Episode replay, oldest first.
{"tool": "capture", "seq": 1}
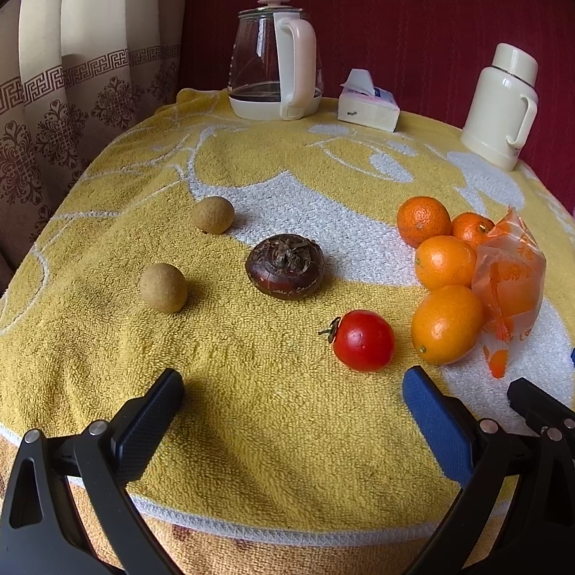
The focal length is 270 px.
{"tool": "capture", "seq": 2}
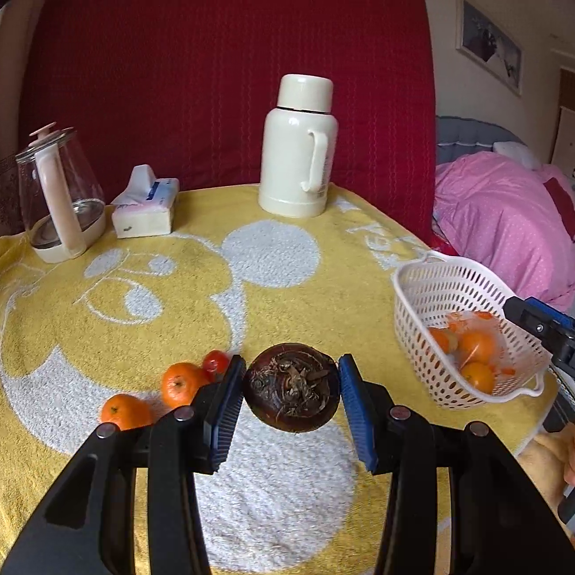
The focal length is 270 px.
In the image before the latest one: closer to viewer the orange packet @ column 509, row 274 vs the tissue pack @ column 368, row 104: orange packet
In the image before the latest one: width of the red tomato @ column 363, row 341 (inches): 1.1
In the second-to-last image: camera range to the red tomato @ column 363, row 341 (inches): 4.3
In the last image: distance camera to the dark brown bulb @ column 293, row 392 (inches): 4.0
